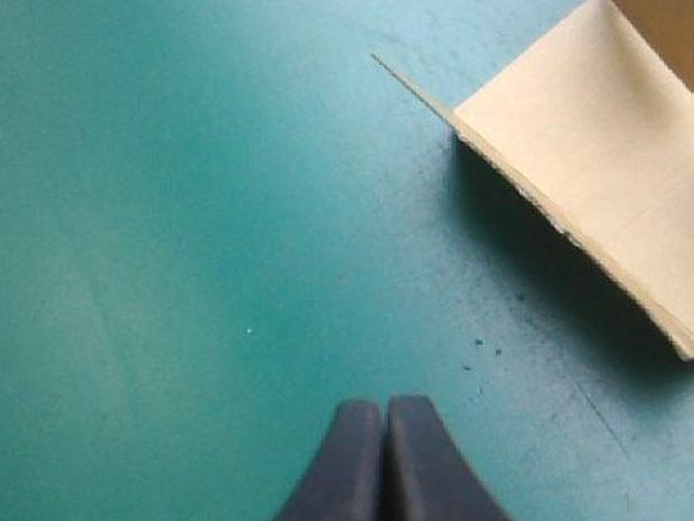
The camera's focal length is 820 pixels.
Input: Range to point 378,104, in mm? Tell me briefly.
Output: About 448 mm.
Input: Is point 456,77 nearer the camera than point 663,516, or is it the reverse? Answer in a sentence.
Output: The closer one is point 663,516.
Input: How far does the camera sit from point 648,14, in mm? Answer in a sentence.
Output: It's 382 mm away.
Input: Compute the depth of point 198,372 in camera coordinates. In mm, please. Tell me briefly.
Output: Roughly 430 mm from the viewpoint.
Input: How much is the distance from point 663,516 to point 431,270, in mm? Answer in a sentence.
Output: I'd say 151 mm.
